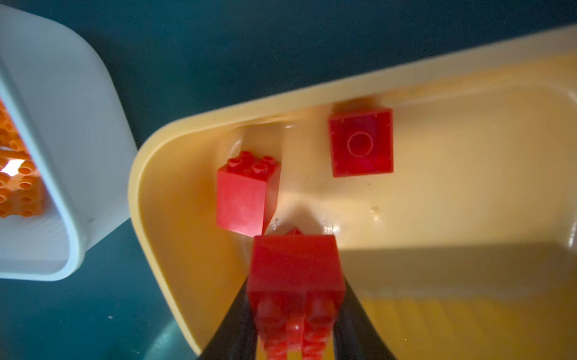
Measure the width of the small red plastic brick at (359, 131) from the image. Use cm. Tell me briefly.
3.3 cm or so.

What depth does the camera see the small red plastic brick at (359, 131) at? Use cm. Tell me briefly.
10.9 cm, roughly.

